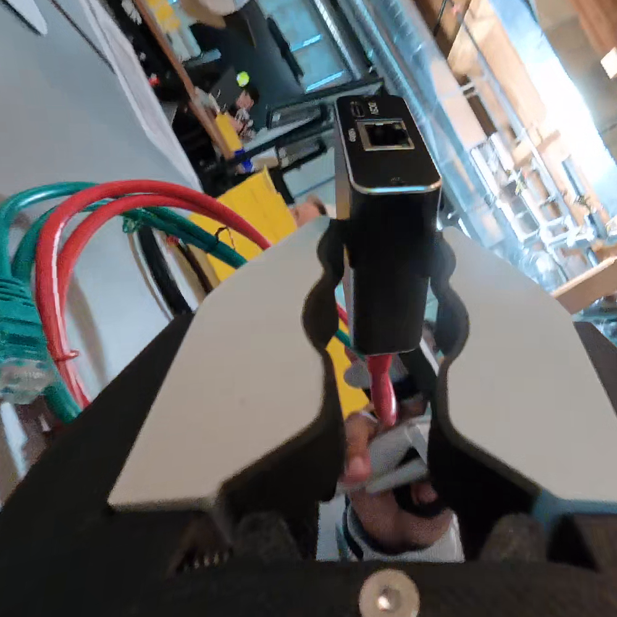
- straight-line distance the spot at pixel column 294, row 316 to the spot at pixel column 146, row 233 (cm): 28.7
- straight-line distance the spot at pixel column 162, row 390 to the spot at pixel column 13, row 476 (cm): 8.7
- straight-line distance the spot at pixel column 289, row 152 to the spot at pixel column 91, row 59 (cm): 121.4
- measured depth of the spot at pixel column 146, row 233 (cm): 35.8
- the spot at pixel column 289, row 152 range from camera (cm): 169.4
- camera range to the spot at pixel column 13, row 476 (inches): 5.9
